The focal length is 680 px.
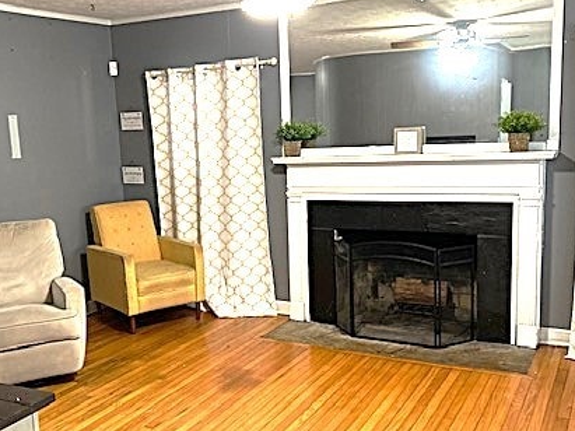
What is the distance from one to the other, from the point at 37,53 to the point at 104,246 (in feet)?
5.12

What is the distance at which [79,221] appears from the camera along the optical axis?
217 inches

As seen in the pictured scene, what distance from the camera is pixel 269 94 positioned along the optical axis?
5201 mm

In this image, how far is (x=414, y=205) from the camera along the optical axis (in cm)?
467

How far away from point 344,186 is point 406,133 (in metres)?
0.56

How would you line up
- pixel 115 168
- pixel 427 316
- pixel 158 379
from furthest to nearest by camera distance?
1. pixel 115 168
2. pixel 427 316
3. pixel 158 379

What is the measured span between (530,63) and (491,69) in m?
0.24

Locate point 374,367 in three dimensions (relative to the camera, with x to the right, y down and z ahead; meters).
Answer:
(0.53, 0.93, 4.18)

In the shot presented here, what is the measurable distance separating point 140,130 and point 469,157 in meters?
2.80

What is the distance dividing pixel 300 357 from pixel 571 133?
7.16 ft

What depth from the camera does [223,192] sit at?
5.36m

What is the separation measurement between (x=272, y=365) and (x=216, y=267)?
4.61 feet

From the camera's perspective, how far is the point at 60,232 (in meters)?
5.34

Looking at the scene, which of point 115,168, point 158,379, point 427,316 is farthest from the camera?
point 115,168

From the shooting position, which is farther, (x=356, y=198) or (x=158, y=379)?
(x=356, y=198)

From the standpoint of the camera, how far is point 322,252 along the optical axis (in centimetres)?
505

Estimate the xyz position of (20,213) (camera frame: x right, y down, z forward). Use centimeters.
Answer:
(-201, -2, 498)

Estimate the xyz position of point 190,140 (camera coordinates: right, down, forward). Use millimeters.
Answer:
(-783, -605, 5450)

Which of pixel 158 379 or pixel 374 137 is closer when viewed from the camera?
pixel 158 379

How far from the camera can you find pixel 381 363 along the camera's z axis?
4.25m

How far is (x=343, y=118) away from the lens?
4946 millimetres

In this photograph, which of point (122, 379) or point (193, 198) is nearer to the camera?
point (122, 379)

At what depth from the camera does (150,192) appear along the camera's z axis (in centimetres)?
581
